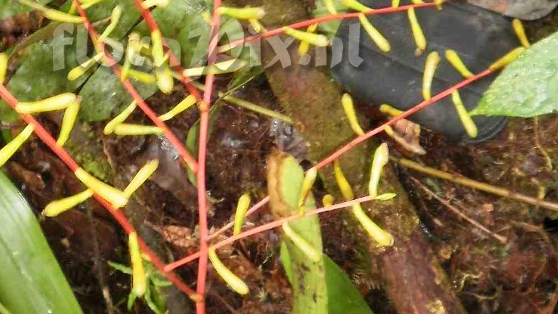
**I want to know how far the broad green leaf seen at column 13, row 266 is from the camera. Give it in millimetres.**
~757 millimetres

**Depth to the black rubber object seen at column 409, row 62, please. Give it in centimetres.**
~72.8 centimetres

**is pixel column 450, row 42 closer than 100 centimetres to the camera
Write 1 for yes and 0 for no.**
1

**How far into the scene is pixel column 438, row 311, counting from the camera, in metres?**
~0.738 metres

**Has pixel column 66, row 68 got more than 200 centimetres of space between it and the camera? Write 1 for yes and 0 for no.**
0

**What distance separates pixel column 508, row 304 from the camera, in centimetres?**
~80.1 centimetres

